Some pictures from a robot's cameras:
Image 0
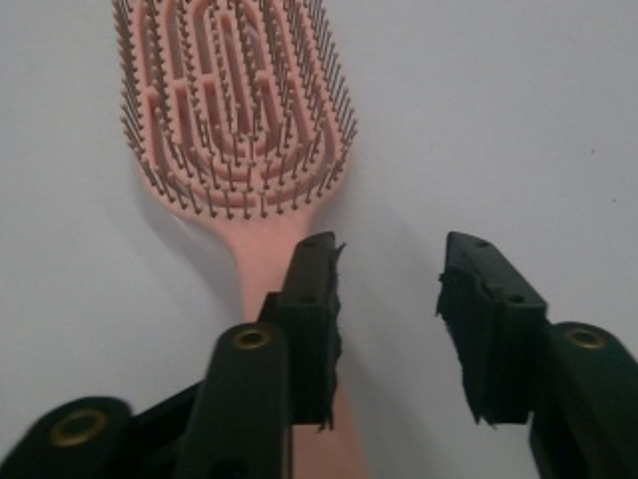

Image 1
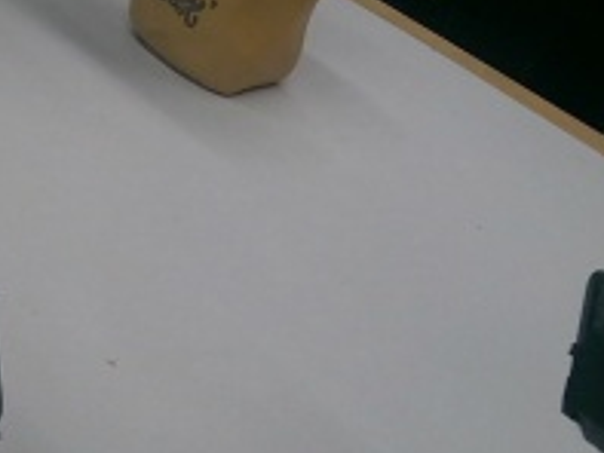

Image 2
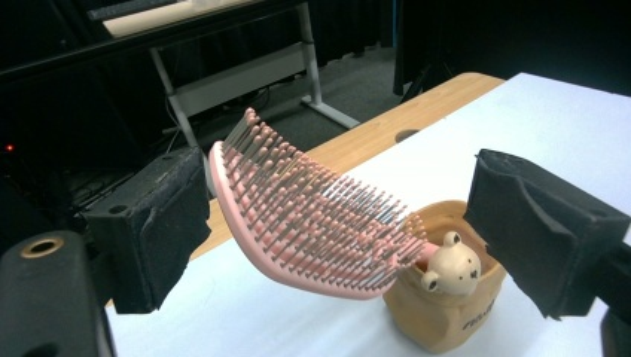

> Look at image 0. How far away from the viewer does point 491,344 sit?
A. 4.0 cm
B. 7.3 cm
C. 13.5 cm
B
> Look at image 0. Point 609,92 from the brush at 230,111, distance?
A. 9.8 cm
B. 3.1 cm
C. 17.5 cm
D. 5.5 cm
C
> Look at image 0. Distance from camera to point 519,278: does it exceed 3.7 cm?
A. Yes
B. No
A
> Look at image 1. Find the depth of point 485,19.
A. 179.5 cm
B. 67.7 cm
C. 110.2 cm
A
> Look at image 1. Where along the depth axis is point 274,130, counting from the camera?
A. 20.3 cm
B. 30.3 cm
B
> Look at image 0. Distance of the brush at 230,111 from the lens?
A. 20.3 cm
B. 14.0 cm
B
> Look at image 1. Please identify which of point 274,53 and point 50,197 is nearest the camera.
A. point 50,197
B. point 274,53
A
